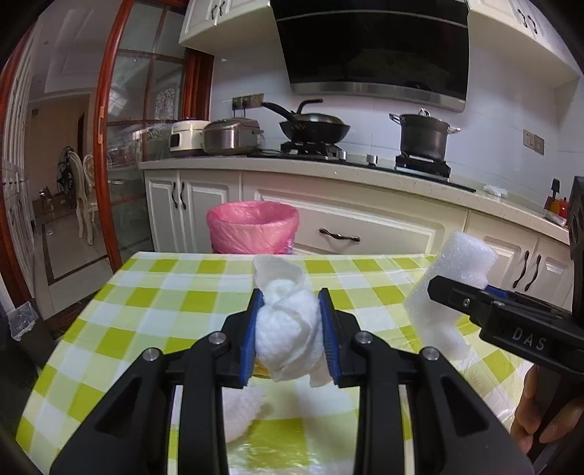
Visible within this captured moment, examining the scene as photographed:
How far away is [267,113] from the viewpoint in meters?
1.229

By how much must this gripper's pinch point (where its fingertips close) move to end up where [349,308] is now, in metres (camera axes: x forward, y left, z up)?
(0.219, -0.095, -0.076)

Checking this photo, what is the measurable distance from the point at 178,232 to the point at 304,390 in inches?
41.95

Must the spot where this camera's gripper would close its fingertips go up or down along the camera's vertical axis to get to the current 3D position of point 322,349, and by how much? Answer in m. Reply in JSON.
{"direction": "down", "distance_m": 0.018}

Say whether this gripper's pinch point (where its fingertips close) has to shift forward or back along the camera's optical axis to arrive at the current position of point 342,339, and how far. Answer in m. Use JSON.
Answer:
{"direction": "back", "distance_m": 0.051}

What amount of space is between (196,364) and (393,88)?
1177 mm

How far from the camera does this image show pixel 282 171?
0.664 metres

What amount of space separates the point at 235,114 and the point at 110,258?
1.263 meters

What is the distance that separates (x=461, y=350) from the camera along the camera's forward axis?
133 mm

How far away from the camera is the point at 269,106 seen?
0.613 meters

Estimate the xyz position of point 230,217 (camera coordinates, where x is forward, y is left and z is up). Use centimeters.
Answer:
(66.3, 18.3, 7.1)

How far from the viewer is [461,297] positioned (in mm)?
112

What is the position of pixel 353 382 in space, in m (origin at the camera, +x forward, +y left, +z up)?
(0.065, -0.022, -0.049)

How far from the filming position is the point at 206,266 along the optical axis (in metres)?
0.449

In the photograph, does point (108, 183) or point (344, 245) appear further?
point (108, 183)

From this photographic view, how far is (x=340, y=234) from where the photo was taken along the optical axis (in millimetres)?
678

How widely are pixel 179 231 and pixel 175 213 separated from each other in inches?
3.92

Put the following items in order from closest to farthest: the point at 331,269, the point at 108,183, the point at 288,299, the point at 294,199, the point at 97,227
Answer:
the point at 288,299
the point at 331,269
the point at 294,199
the point at 108,183
the point at 97,227

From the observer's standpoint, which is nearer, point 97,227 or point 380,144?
point 380,144

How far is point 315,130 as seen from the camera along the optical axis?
0.785 metres

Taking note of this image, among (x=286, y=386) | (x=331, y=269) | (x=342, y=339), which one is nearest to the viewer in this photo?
(x=342, y=339)

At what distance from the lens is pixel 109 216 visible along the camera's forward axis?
1.016 meters

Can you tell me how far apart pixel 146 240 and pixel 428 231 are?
5.397 ft

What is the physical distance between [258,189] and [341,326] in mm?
715

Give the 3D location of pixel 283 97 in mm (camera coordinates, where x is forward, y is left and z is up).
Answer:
(1152, 45, 856)

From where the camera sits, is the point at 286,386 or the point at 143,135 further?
the point at 143,135

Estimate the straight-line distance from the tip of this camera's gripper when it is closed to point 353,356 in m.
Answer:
0.063
